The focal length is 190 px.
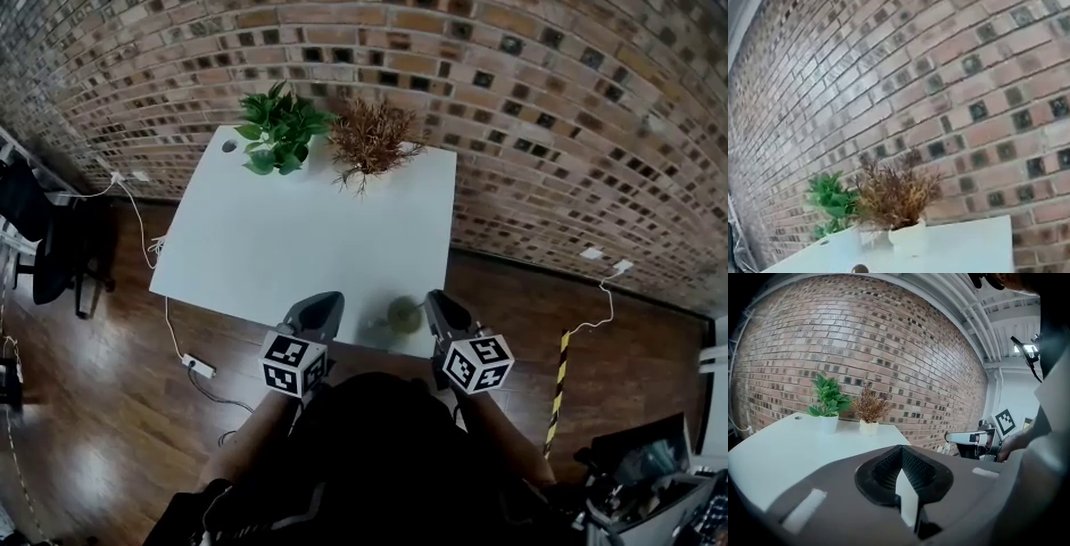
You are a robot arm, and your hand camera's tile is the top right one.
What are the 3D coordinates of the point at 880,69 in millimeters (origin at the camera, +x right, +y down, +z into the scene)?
(-56, -223, 639)

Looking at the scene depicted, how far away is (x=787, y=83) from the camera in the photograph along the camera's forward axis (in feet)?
2.950

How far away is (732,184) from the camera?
1.631m

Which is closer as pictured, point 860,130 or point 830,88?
point 860,130

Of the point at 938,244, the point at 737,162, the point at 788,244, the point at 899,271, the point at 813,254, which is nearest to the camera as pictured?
the point at 899,271

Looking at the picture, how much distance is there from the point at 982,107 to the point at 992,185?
205 millimetres

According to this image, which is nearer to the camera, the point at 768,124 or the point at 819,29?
the point at 819,29

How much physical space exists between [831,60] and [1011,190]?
2.516 feet

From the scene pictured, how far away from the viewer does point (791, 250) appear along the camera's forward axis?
1047mm

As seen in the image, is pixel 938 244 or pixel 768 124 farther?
pixel 768 124

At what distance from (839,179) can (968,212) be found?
1.705 ft

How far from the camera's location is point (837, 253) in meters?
0.473

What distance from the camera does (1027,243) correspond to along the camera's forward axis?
0.436 meters

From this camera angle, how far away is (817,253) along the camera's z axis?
0.583 metres

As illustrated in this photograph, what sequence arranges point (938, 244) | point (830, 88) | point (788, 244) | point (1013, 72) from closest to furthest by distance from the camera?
point (938, 244)
point (1013, 72)
point (830, 88)
point (788, 244)

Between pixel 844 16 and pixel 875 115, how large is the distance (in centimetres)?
42.3

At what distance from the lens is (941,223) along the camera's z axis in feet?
1.825

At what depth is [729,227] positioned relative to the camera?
1189 mm

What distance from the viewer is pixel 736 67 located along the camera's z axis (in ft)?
4.220

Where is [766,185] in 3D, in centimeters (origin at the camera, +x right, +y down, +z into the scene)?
(-95.7, 32.0, 113.1)

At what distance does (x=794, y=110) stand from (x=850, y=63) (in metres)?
0.416

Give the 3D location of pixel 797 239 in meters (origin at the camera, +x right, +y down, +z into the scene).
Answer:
(-0.645, 0.649, 0.980)

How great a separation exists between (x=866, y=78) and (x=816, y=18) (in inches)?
16.94
